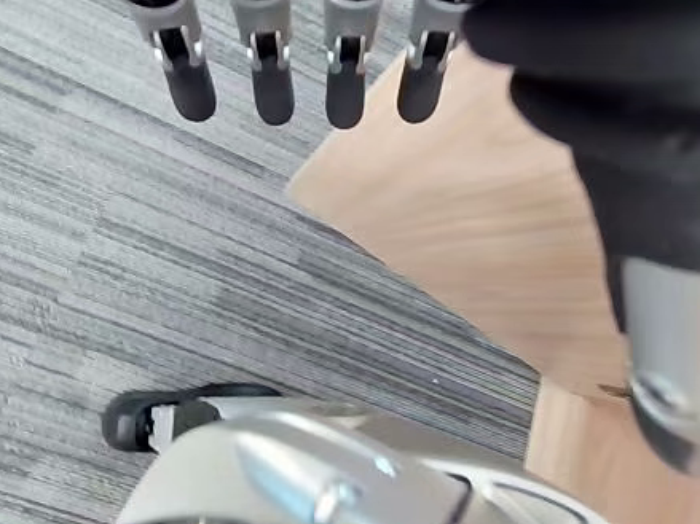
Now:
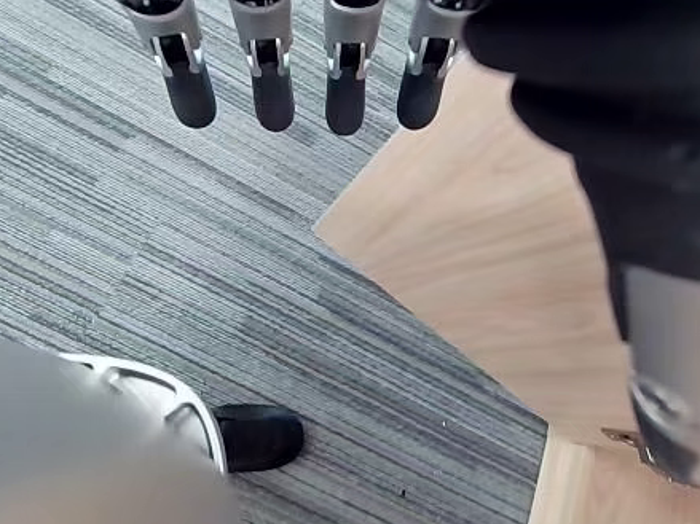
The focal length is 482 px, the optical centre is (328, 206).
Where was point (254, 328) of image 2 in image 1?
[231, 301]
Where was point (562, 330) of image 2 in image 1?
[564, 304]
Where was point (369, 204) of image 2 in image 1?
[344, 172]
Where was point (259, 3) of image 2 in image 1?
on the gripper
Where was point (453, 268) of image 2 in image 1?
[443, 239]
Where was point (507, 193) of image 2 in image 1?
[508, 172]
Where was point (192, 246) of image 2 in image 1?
[153, 216]
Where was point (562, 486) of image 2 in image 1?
[556, 434]
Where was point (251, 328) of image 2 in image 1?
[227, 302]
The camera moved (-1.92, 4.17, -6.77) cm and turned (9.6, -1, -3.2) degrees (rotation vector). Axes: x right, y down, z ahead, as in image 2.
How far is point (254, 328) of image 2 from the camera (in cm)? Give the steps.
In image 1: (231, 301)
Lens distortion: small
Without the rotation = (231, 301) rotated by (-9.6, 1, 3.2) degrees = (228, 382)
Parallax in y = 382 − 328 = 54 px
Pixels from centre = 382 − 206 = 176 px
Depth = (focal length × move down − pixels from centre × move ahead) / parallax = (482 × 4.17 − 176 × (-6.77)) / 54 = (2009.94 − (-1191.52)) / 54 = 3201.46 / 54 = 59.3 cm
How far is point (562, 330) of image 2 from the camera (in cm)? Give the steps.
In image 1: (564, 304)
Lens distortion: small
Without the rotation = (564, 304) rotated by (-9.6, 1, 3.2) degrees = (579, 408)
Parallax in y = 408 − 330 = 78 px
Pixels from centre = 408 − 206 = 202 px
Depth = (focal length × move down − pixels from centre × move ahead) / parallax = (482 × 4.17 − 202 × (-6.77)) / 78 = (2009.94 − (-1367.54)) / 78 = 3377.48 / 78 = 43.3 cm
